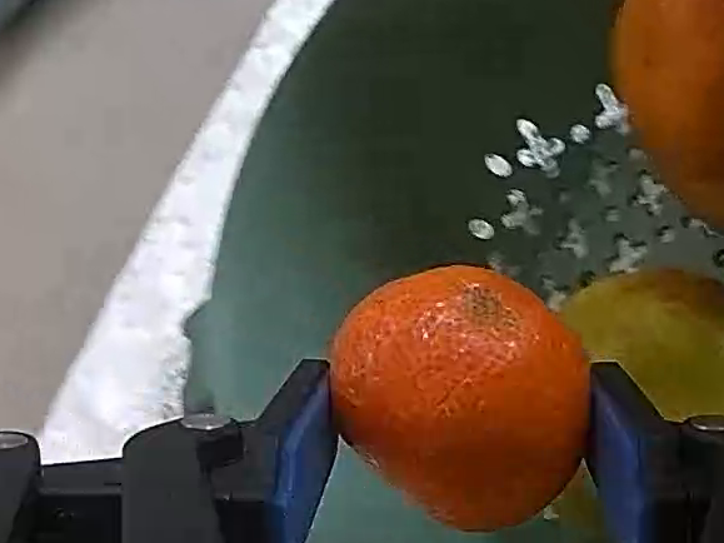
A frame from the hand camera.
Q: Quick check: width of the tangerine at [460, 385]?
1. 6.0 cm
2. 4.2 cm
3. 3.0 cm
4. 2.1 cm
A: 2. 4.2 cm
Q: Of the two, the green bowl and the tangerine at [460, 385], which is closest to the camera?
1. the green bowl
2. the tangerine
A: 2. the tangerine
